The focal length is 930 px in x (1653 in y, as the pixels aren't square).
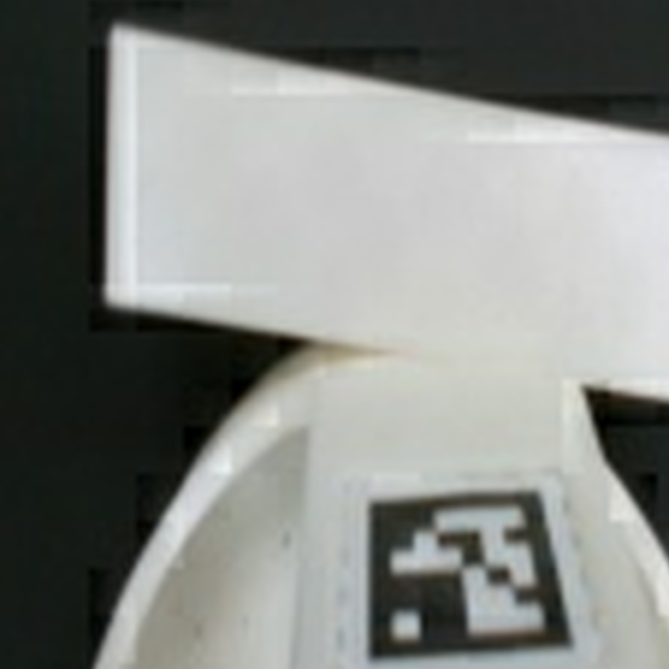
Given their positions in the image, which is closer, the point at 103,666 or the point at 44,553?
the point at 103,666

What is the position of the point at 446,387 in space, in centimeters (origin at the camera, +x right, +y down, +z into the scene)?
(1.6, 0.4, 12.8)

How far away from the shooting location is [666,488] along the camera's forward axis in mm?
158

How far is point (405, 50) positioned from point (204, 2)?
1.29 inches

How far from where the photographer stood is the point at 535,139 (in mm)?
125

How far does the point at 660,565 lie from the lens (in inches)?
5.15

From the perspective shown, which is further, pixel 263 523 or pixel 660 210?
pixel 263 523

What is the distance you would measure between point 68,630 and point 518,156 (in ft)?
0.30

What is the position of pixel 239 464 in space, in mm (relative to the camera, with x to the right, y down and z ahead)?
(-14, 11, 137)

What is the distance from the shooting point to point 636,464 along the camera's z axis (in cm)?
15.8

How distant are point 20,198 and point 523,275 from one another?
8.5 centimetres

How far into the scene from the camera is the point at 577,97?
0.505ft

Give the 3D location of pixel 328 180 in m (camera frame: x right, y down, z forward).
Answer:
(-0.001, -0.012, 0.127)

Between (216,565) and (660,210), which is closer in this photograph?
(660,210)

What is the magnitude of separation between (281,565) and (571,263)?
0.187 ft

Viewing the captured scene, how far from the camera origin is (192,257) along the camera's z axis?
0.13 meters

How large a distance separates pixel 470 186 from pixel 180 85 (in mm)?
39

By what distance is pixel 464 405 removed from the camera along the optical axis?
4.95 inches

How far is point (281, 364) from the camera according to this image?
0.508 ft

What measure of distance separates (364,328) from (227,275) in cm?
1.9

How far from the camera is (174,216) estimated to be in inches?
5.06
